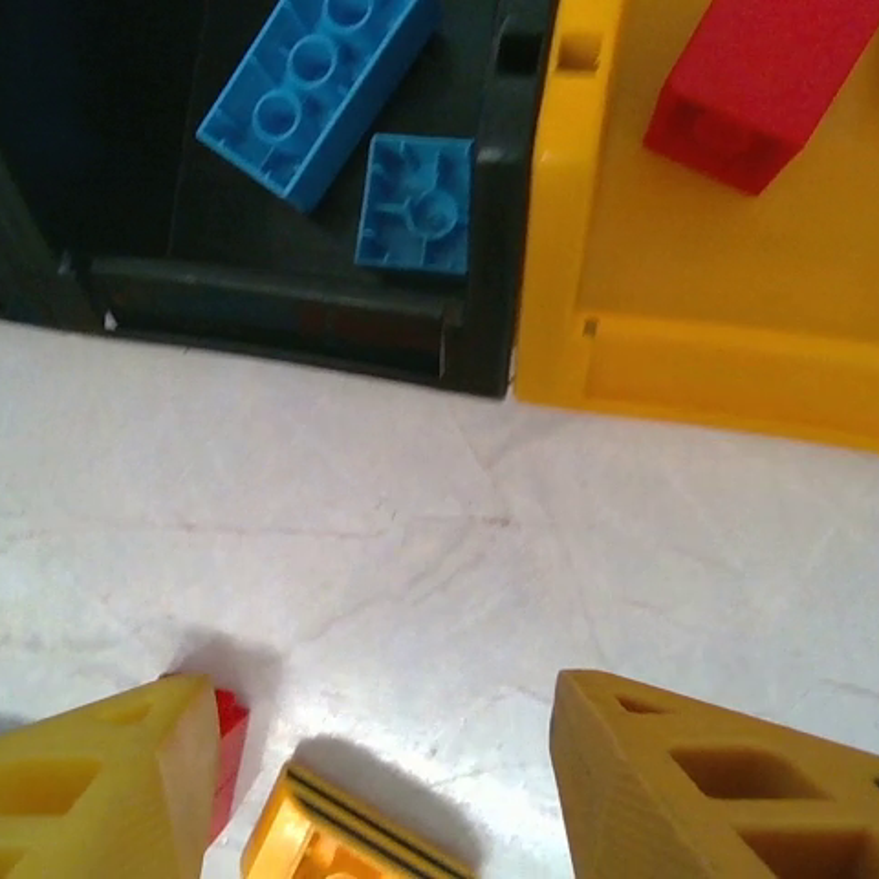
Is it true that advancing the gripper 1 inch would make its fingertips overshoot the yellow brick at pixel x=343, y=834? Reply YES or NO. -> NO.
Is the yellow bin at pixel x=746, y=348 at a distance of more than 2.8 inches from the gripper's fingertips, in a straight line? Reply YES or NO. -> YES.
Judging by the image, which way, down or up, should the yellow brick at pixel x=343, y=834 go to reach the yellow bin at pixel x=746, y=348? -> Up.
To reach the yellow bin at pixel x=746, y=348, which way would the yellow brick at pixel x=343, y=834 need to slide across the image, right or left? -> Right.
